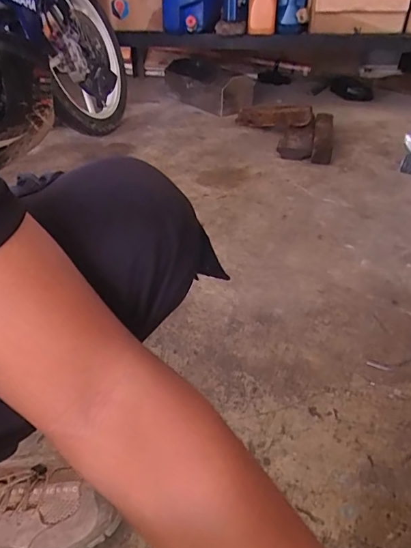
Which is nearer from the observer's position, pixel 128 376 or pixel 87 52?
pixel 128 376

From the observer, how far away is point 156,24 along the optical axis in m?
1.549

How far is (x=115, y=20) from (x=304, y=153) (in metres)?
0.921

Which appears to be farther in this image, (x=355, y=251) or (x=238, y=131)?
(x=238, y=131)

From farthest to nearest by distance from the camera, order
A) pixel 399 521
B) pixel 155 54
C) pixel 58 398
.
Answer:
1. pixel 155 54
2. pixel 399 521
3. pixel 58 398

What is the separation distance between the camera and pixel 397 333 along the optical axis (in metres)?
0.763

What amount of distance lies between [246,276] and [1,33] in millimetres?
795

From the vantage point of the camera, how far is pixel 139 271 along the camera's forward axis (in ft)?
0.926

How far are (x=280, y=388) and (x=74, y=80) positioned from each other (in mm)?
1172

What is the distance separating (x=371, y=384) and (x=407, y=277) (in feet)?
1.023

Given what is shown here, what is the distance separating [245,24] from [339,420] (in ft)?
4.348

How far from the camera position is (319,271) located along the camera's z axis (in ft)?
2.914

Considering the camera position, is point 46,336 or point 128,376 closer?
point 46,336

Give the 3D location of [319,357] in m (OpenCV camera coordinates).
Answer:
(0.190, 0.139, 0.719)

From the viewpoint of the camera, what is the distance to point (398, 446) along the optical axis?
23.37 inches

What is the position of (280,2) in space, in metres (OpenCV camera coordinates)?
(0.249, -0.910, 1.401)

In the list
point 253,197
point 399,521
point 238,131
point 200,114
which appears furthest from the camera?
point 200,114

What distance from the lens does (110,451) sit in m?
0.240

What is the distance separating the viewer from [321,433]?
1.996ft

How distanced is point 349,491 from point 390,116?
59.63 inches

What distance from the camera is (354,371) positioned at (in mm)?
695

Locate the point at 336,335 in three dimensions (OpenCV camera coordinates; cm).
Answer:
(22.9, 10.7, 75.3)

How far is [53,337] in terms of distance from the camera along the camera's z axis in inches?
8.29
